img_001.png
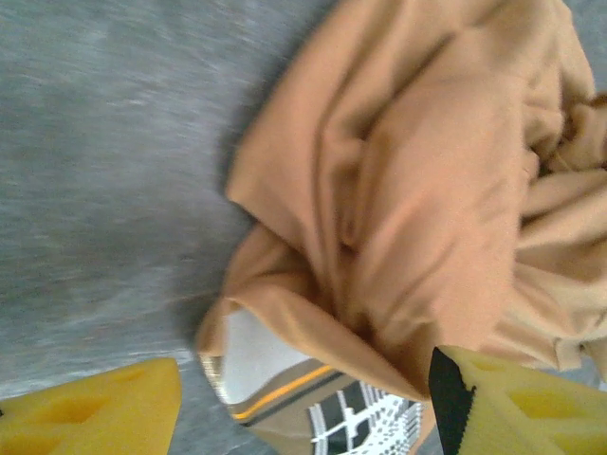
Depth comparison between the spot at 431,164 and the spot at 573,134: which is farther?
The spot at 573,134

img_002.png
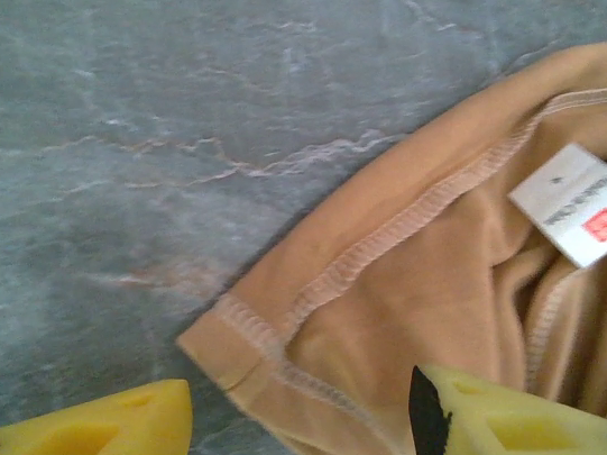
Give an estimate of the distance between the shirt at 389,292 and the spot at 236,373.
0.047 meters

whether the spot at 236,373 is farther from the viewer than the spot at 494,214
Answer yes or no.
No

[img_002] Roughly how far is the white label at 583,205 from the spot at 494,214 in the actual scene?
0.024 meters

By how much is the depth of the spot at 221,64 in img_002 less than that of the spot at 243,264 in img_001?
0.023 meters

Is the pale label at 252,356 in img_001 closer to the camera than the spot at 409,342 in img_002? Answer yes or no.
No

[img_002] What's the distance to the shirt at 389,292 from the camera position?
0.124 meters

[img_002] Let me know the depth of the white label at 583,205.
0.132 meters

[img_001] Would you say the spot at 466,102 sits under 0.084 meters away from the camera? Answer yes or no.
No

